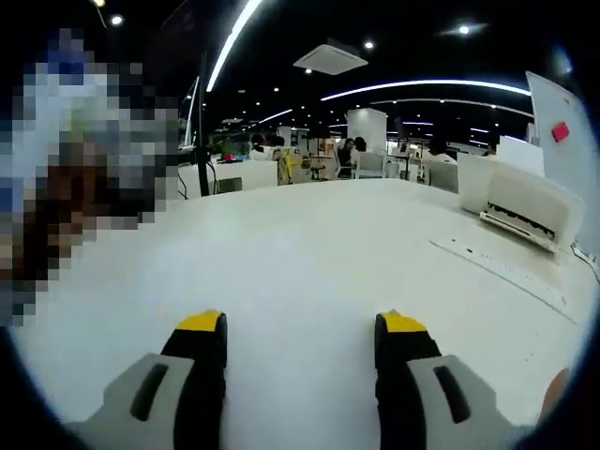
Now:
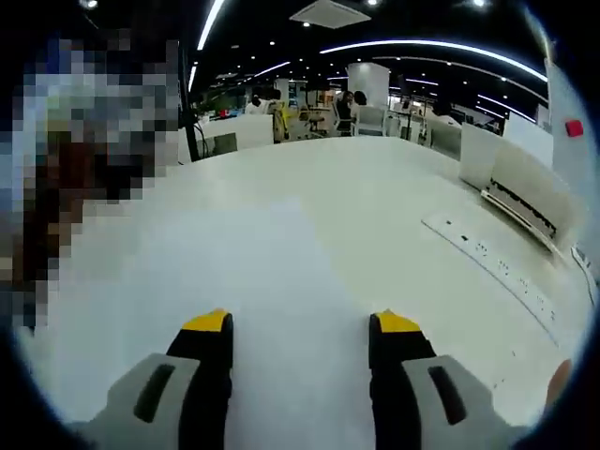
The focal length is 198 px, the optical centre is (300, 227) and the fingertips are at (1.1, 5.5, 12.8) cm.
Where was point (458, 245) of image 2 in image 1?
[464, 255]
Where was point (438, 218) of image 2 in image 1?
[442, 238]
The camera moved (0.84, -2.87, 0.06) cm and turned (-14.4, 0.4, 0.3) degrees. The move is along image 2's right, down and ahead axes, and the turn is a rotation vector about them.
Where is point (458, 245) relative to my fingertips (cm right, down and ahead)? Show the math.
Same point in image 1: (464, 255)
Lens distortion: too large to triangulate
Estimated depth ≈ 17.9 cm
Right of the camera ≈ 18.9 cm
Down from the camera ≈ 2.1 cm
Offset = (right, down, depth) - fingertips = (18.9, 2.1, 17.9) - (1.1, 5.5, 12.8) = (17.8, -3.4, 5.1) cm
Between the fingers? no
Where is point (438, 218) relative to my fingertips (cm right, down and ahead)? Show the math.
Same point in image 1: (442, 238)
Lens distortion: too large to triangulate
Estimated depth ≈ 22.5 cm
Right of the camera ≈ 19.1 cm
Down from the camera ≈ -1.2 cm
Offset = (right, down, depth) - fingertips = (19.1, -1.2, 22.5) - (1.1, 5.5, 12.8) = (18.0, -6.7, 9.7) cm
Between the fingers? no
